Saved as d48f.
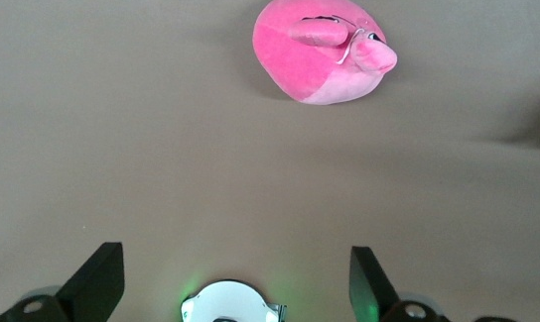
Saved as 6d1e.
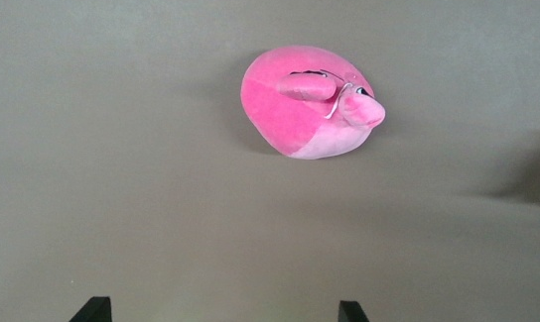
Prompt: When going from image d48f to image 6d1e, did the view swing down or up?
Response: up

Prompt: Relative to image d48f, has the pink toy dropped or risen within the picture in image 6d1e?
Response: dropped

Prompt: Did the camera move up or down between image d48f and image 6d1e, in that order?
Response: up

